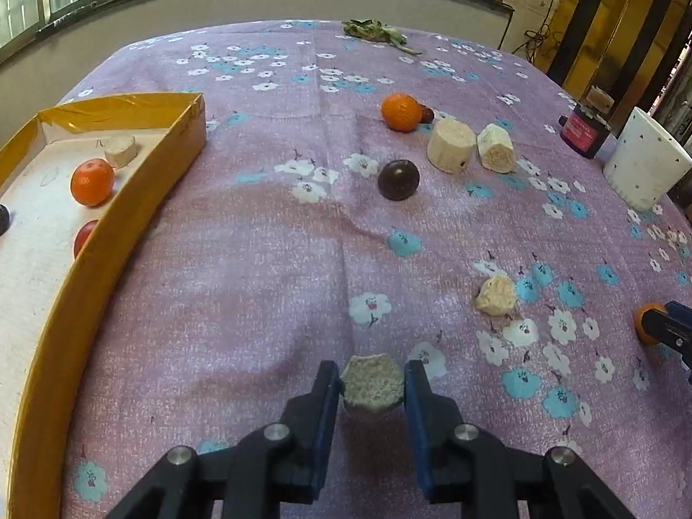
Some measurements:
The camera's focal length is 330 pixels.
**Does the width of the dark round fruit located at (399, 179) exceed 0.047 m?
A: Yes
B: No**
B

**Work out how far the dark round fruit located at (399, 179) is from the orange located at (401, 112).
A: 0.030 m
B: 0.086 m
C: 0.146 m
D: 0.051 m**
B

